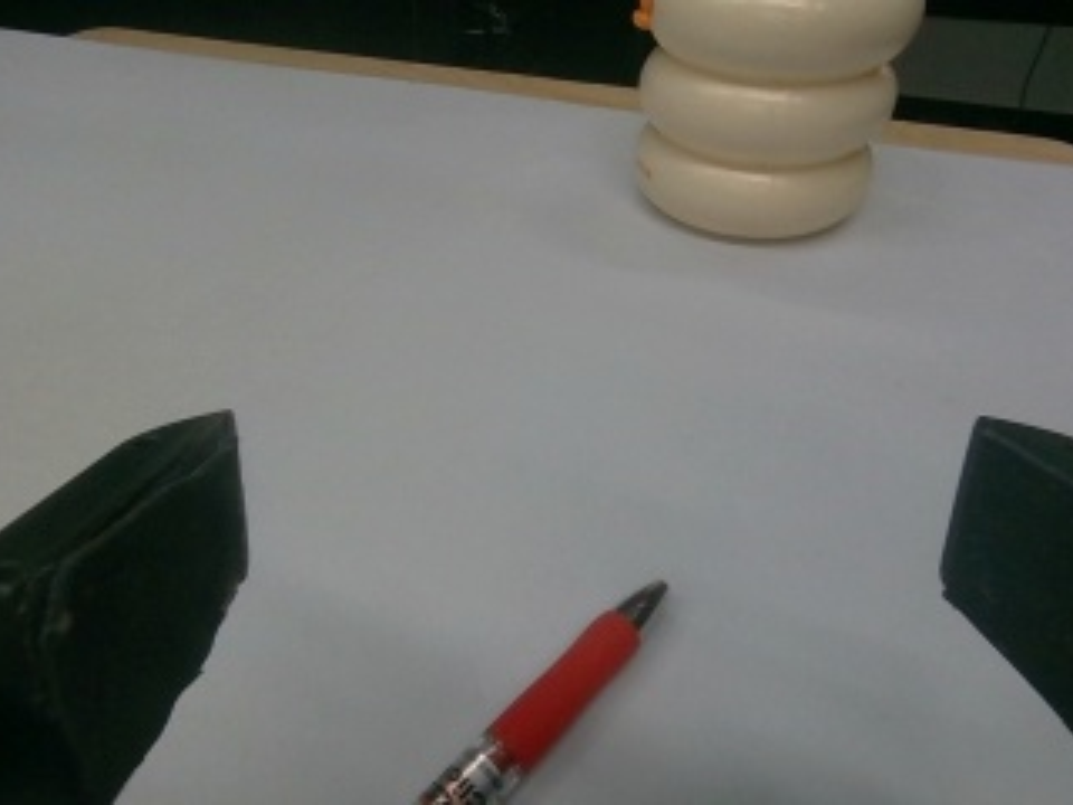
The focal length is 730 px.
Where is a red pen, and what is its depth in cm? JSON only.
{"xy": [501, 759], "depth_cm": 14.4}
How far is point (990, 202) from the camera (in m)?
0.335
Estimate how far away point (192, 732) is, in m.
0.158
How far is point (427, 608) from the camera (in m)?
0.180
